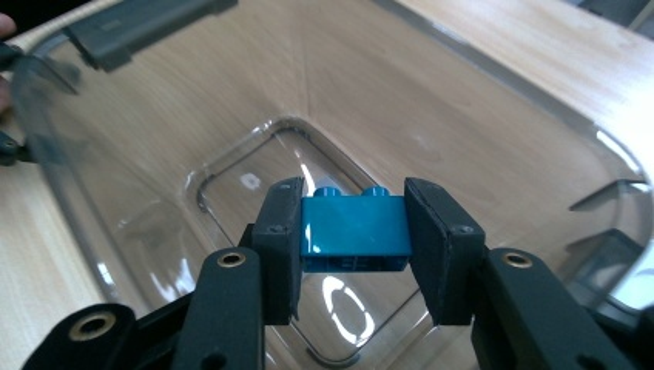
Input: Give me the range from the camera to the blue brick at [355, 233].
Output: The depth is 98 millimeters.
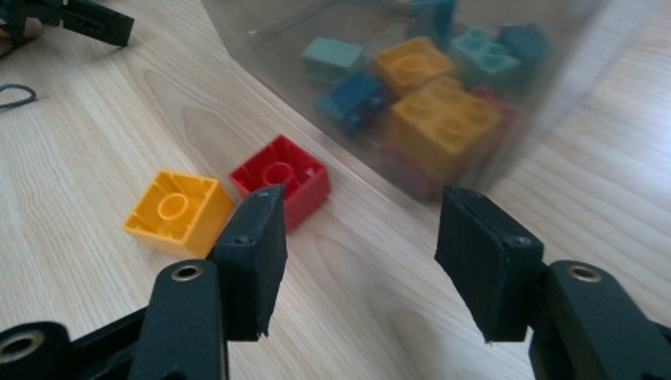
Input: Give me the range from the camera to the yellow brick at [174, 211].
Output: The depth is 150 millimeters.
